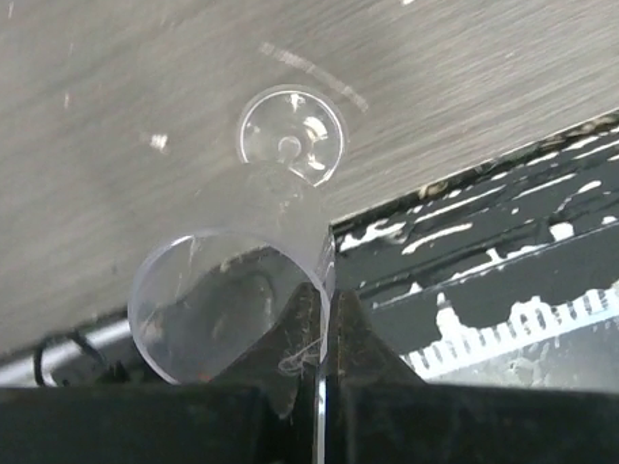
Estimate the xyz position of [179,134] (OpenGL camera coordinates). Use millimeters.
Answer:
(-89, 67, -369)

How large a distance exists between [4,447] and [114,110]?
1.211ft

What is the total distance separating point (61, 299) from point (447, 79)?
1.084 ft

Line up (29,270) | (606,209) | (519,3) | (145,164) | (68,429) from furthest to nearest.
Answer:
(29,270) → (145,164) → (606,209) → (519,3) → (68,429)

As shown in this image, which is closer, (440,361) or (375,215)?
(375,215)

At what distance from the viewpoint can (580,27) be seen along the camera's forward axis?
315 millimetres

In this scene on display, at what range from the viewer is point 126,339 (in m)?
0.420

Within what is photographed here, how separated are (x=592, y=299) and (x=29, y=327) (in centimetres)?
43.1

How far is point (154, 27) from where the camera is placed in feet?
1.146

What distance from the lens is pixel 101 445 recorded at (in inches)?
1.28

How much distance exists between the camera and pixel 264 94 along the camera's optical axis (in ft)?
1.157

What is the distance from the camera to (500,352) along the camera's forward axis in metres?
0.383

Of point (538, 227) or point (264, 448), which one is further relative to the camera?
point (538, 227)

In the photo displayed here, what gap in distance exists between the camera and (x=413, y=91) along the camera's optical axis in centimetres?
33.9

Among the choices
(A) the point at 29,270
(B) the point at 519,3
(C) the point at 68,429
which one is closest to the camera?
(C) the point at 68,429

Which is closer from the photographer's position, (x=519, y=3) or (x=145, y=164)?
(x=519, y=3)

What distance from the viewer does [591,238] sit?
34.9 cm

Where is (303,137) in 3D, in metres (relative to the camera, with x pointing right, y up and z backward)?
(-0.004, 0.063, -0.358)

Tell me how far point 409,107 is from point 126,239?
224 millimetres

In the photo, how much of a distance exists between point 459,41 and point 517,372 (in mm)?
238

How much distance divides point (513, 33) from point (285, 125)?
0.506 feet

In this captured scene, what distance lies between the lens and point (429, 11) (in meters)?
0.324

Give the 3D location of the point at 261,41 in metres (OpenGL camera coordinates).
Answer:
(-0.031, 0.122, -0.343)
